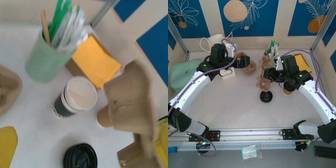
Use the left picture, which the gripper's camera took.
Q1. distance gripper fingertips→the takeout coffee at (77, 97)? Give it in centimetres. Just the number.
A1. 25.3

Q2. Left or right: which way must the jaws travel to line up with the round black lid at (80, 157)?
A2. left

Q3. How far apart sideways are the gripper tips and the small brown cup at (103, 117), and in what direction? Give it in centimetres.
A3. right: 5.4

Q4. Measured only along the gripper's pointing direction, how far away from the fingertips is the round black lid at (80, 157)? Give it in centimetres. Just the number.
A4. 18.3

Q5. Using the camera on my hand, how far up or down is the round black lid at (80, 157) from where I point? Give it in centimetres.
A5. down: 27.6

Q6. Along the approach axis, how far is the small brown cup at (103, 117) ahead of the jaws? Give it in centimetres. Just the number.
A6. 29.7

